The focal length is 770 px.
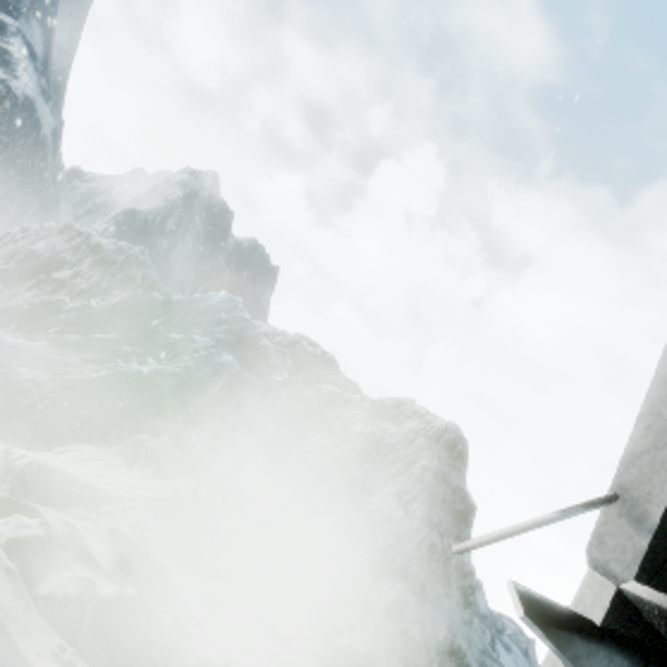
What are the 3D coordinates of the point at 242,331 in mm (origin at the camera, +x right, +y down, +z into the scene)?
(-2285, 36, 18870)

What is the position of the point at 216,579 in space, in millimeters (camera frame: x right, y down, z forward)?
(-1639, 3435, 10163)

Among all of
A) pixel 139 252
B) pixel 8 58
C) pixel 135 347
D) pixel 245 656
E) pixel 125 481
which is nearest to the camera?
pixel 245 656

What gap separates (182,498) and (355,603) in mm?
3603

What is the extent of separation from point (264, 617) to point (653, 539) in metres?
8.92

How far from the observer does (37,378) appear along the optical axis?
14.5m

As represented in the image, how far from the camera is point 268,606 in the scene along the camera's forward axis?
10576 millimetres

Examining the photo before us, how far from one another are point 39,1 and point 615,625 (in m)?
65.7

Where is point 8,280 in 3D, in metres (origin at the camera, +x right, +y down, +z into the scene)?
(-9.62, -1.45, 22.37)

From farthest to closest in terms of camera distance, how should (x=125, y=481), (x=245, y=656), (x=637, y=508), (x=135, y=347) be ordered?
1. (x=135, y=347)
2. (x=125, y=481)
3. (x=245, y=656)
4. (x=637, y=508)

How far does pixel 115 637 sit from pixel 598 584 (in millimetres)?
4884

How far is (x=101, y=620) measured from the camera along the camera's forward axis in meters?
5.67

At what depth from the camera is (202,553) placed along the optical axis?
489 inches

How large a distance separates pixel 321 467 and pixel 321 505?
3.25 ft

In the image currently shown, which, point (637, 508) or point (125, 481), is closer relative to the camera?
point (637, 508)

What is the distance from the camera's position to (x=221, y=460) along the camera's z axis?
1532 cm

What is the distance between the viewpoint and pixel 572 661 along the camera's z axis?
1.66m

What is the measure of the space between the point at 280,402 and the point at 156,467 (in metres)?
4.40

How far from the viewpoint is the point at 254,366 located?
18616 millimetres

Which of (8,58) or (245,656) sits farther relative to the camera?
(8,58)

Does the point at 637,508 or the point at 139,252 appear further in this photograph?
the point at 139,252

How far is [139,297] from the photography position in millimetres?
18975

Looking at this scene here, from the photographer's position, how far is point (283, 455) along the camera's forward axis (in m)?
16.3
